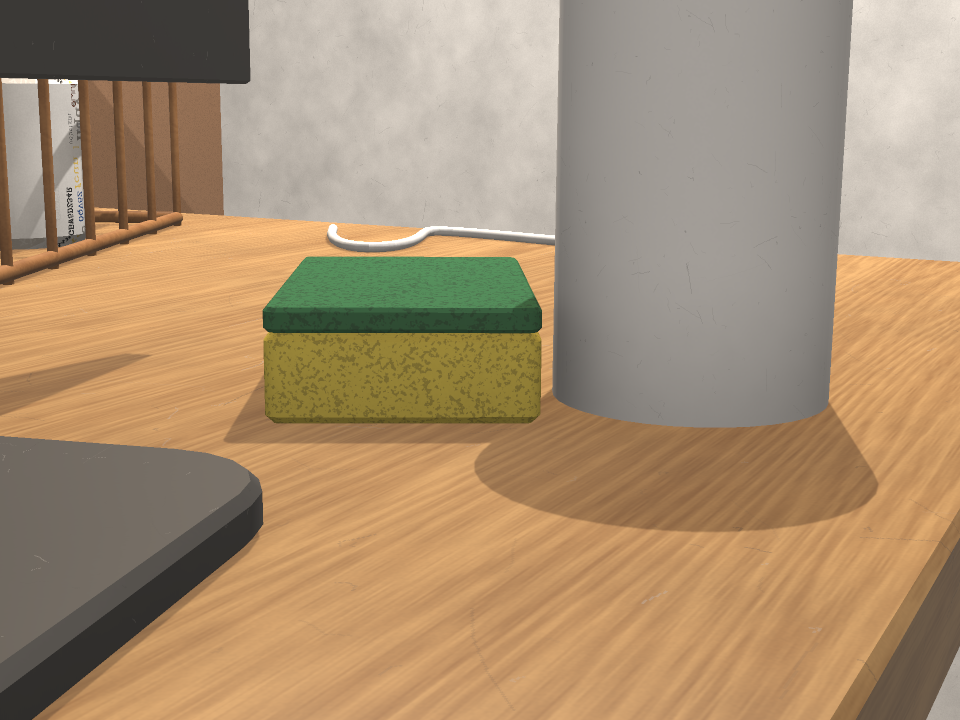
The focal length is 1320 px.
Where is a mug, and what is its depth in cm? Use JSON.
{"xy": [698, 208], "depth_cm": 30.1}
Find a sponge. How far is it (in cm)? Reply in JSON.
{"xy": [403, 342], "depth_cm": 30.7}
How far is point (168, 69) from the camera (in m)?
0.360
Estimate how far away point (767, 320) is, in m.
0.308
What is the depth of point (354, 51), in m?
1.145
